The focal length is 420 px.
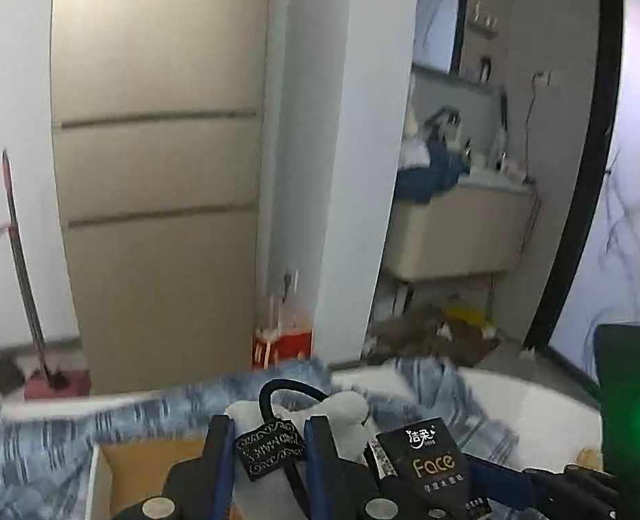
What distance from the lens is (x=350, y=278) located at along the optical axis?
1457 millimetres

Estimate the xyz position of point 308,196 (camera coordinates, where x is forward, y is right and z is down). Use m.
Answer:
(1.425, -0.037, -0.217)

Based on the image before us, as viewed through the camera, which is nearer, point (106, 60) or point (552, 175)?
point (106, 60)

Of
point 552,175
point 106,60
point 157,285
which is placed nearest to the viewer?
point 106,60

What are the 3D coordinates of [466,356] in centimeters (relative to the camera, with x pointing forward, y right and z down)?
(186.4, 70.2, 43.2)

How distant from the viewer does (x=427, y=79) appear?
173.7 cm

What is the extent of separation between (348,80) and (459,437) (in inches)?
41.83

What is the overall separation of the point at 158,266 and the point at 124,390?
0.429 metres

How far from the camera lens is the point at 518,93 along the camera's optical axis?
1883 mm

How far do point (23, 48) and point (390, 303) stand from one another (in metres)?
1.956

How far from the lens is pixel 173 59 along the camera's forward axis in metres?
0.859

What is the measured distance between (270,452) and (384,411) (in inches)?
11.95

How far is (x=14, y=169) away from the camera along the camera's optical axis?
45.41 inches

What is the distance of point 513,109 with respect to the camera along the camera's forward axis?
1.925 m

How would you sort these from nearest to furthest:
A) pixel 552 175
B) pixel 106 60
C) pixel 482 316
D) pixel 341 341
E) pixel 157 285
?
pixel 106 60
pixel 157 285
pixel 341 341
pixel 552 175
pixel 482 316

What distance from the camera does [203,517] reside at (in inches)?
2.73

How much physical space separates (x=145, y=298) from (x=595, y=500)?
1.103m

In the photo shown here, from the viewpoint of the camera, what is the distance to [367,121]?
1238 mm

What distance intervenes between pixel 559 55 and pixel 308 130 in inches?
53.77

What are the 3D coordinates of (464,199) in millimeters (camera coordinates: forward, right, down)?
(1489, 538, -232)

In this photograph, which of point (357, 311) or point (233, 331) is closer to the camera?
point (233, 331)

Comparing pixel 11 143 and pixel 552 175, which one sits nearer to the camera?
pixel 11 143

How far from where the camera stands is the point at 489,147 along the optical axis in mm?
2017
